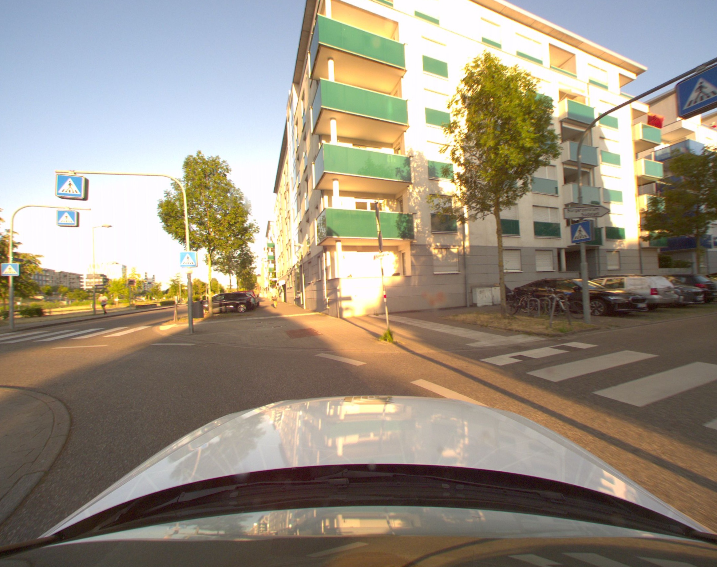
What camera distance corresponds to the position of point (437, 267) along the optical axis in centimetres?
1561

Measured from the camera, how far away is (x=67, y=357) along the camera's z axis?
768cm

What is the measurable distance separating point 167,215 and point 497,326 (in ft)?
52.5

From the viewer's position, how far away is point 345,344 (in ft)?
25.3

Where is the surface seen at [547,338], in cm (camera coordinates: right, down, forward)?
(468, 135, 729)

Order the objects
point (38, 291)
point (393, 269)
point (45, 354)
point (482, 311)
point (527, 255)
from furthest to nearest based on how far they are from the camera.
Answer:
point (38, 291) > point (527, 255) > point (393, 269) > point (482, 311) > point (45, 354)

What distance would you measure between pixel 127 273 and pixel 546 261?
53.7 m

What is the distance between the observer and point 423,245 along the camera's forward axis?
15221 millimetres

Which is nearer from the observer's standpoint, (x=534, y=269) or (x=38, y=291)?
(x=534, y=269)

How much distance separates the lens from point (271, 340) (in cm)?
902

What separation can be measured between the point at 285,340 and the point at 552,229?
1870 cm

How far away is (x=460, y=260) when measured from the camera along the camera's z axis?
52.9ft

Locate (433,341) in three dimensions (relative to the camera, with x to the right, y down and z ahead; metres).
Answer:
(1.91, 1.44, 7.49)

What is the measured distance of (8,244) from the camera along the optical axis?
57.5ft

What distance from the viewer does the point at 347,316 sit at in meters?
13.3

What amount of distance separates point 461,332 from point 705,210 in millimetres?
19737

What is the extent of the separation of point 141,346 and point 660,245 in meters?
34.0

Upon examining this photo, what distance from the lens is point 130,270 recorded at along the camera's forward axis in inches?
1828

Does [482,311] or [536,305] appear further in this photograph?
[482,311]

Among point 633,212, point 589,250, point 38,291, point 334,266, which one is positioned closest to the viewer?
point 334,266

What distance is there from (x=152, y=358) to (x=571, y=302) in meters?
12.8

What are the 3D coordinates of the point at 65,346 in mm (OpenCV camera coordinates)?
(-9204, 1942, 9541)
